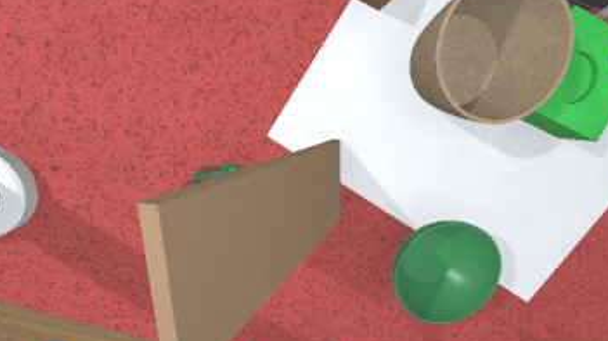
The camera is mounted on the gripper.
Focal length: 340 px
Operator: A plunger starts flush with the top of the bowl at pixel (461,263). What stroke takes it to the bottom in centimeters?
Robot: 4 cm.
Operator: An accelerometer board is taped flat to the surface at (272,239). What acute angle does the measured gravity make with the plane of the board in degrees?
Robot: 28°.
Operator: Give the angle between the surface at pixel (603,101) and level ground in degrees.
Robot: 0°.
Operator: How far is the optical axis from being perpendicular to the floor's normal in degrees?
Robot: 78°.
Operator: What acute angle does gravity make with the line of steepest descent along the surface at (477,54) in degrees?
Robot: 90°.
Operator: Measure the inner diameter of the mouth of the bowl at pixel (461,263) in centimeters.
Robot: 11 cm.
